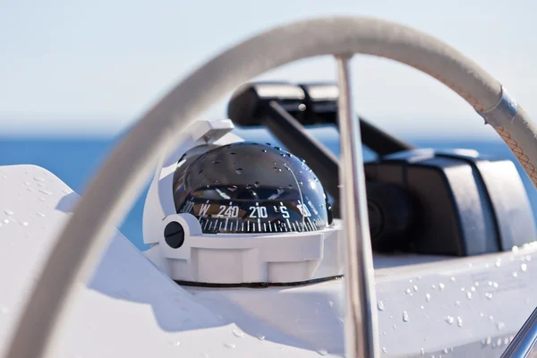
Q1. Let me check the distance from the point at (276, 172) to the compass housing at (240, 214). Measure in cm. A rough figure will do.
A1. 5

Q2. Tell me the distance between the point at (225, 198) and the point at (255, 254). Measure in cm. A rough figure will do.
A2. 6

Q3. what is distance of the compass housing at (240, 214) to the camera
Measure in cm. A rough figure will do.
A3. 85

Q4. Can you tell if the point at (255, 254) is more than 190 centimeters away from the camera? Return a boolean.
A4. false

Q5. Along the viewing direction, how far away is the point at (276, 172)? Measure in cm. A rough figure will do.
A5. 88

